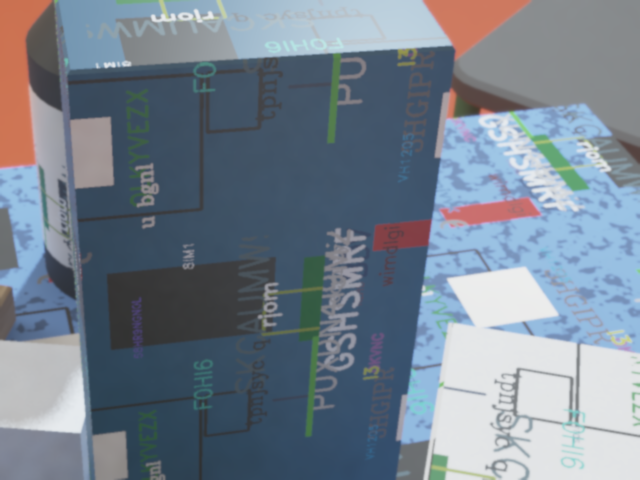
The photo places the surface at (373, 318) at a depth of 322 mm.
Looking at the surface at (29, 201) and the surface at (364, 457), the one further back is the surface at (29, 201).
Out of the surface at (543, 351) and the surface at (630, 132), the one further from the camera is the surface at (630, 132).
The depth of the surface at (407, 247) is 310 mm.
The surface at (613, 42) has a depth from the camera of 1315 mm.
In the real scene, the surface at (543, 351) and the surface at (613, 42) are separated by 1165 mm, point to point.
